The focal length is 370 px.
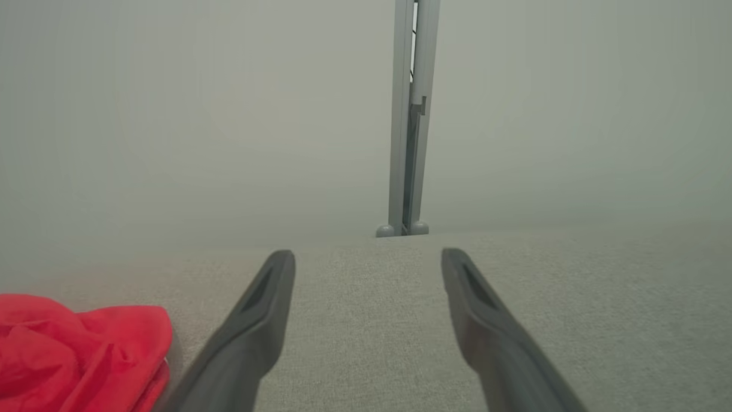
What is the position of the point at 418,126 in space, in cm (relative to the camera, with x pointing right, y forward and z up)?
(10.2, 72.7, 15.4)

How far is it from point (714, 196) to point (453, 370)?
3.108 feet

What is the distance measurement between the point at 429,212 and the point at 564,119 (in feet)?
1.075

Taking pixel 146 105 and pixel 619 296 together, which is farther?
pixel 146 105

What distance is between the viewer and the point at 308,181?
739 millimetres

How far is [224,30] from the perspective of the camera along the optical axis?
61.5cm

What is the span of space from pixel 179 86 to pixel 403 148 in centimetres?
41.3

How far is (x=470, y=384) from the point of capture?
262 millimetres

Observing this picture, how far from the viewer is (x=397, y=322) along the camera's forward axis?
32.5cm

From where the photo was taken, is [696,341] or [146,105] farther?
[146,105]

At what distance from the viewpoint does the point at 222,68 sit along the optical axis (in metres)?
0.639

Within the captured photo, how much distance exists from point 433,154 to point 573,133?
0.289m

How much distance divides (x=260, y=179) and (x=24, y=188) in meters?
0.441

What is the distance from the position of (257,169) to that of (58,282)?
368mm

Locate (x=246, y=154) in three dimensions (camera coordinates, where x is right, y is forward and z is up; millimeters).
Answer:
(-224, 703, 96)

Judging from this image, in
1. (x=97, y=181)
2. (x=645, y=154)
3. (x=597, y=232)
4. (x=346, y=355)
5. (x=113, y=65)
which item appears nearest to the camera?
(x=346, y=355)

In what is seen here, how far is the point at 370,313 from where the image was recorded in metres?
0.338

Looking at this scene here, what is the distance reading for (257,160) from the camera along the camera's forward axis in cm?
71.2

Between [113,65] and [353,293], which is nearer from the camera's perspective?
[353,293]

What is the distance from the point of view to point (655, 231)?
0.506 meters

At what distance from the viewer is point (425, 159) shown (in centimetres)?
75.8

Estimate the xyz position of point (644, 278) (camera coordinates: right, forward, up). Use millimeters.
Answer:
(306, 386, -79)

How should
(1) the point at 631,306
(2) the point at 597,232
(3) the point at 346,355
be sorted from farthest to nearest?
(2) the point at 597,232
(1) the point at 631,306
(3) the point at 346,355
